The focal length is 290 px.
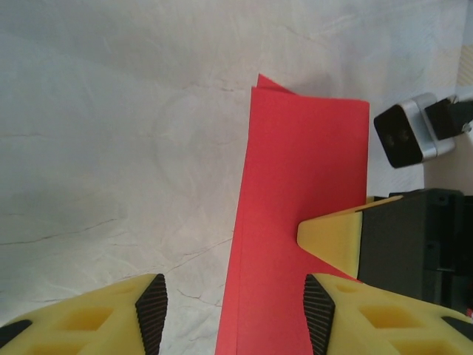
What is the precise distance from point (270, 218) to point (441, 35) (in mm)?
478

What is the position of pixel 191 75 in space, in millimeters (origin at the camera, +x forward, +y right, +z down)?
(132, -19, -47)

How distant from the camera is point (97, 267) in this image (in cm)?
11.2

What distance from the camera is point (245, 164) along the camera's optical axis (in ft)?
0.538

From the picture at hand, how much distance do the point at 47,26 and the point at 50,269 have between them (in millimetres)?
81

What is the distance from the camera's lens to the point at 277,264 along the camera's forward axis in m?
0.181

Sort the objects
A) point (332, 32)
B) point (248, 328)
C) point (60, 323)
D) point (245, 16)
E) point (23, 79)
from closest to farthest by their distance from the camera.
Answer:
point (60, 323), point (23, 79), point (245, 16), point (248, 328), point (332, 32)

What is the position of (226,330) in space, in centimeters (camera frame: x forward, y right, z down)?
(16.7, -0.4, 8.8)

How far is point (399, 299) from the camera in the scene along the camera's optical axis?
0.070 meters

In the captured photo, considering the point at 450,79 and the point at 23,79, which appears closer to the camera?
the point at 23,79

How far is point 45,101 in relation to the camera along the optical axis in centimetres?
9.4

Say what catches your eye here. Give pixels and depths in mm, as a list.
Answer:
- sheet [295,170]: 181 mm

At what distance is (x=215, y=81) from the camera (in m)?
0.142

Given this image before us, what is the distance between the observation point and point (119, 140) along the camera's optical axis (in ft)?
0.369

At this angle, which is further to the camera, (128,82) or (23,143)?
(128,82)

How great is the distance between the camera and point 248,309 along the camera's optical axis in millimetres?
175

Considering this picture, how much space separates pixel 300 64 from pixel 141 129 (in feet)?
0.402

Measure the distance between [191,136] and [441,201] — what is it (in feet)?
0.448
